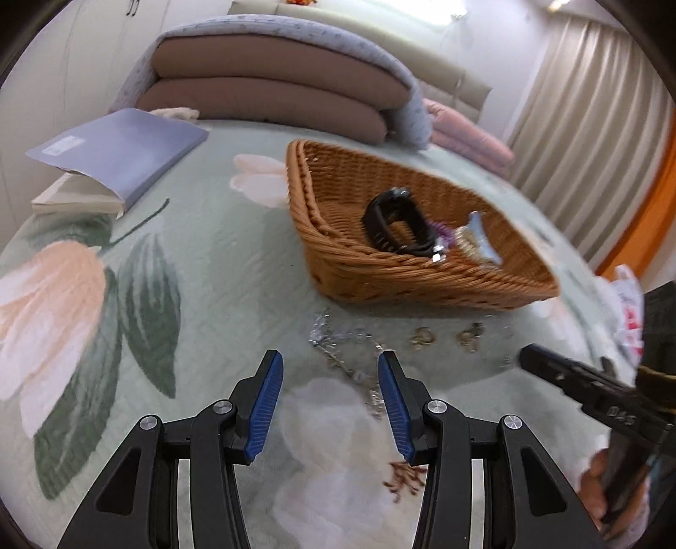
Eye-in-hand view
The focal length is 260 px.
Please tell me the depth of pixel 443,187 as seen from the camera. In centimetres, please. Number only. 29
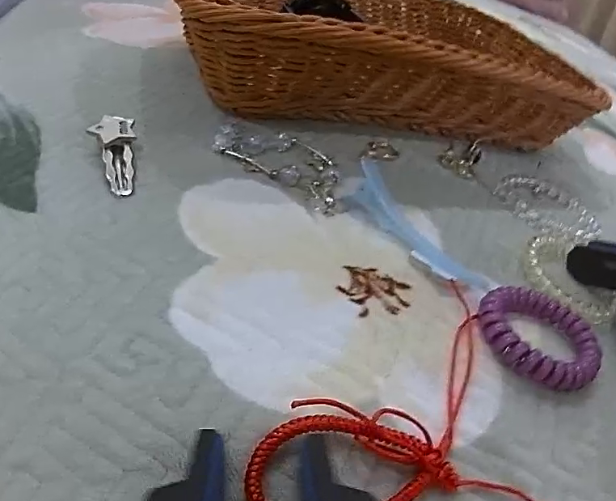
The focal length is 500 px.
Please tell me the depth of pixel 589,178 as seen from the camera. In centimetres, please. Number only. 33
